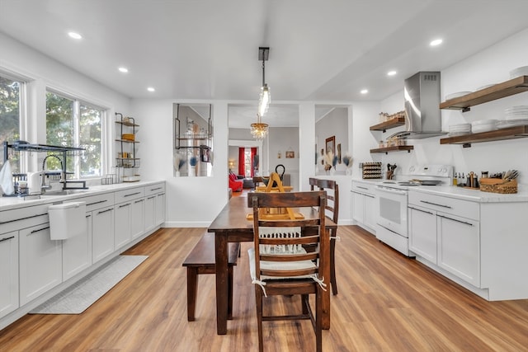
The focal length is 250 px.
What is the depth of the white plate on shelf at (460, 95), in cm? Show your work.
Edges: (445, 98), (471, 91)
Physical span ≈ 31.2 cm
Span in the image = sqrt((471 - 445)^2 + (98 - 91)^2) = 27 px
Depth = focal length * physical span / span in the image = 250 * 31.2 / 27 = 288.9 cm
